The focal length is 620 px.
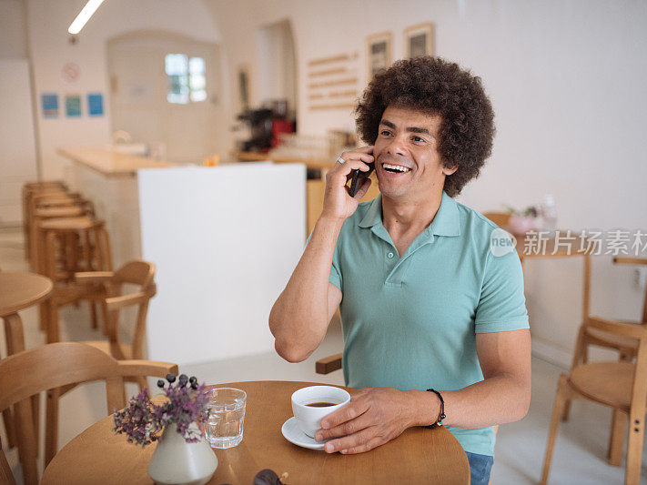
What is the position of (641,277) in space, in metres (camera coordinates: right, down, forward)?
(1.72, 0.19, 3.34)

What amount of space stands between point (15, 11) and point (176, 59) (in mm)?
2429

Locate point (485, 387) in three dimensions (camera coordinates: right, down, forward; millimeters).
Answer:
(364, 325, 1391)

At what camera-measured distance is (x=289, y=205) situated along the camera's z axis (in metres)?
4.10

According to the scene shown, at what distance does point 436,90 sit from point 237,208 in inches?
97.6

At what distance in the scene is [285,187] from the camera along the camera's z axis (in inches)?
160

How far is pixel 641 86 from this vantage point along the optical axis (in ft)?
10.7

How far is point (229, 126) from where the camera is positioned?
33.7 ft

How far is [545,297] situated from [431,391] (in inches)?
116

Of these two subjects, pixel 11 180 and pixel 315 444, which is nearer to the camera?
pixel 315 444

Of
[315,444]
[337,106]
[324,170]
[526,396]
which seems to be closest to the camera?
[315,444]

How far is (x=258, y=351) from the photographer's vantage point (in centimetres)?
415

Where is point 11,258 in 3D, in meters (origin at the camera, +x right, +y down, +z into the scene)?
(-3.50, 0.18, 6.97)

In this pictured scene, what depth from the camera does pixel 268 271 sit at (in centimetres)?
410

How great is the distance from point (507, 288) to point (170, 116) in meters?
9.72

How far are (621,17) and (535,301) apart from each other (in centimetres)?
178

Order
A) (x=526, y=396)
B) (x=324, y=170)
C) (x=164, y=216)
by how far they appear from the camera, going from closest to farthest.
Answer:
(x=526, y=396)
(x=164, y=216)
(x=324, y=170)

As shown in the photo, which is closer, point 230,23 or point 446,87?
point 446,87

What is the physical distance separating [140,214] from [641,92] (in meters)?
2.85

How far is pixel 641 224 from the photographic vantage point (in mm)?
3329

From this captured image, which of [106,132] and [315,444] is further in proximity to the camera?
[106,132]

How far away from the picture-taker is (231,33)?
9.72 m

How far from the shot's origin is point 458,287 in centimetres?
152
